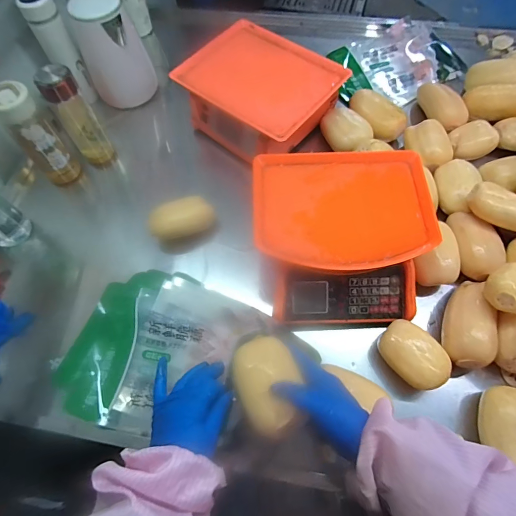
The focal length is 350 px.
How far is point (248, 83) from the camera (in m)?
0.689
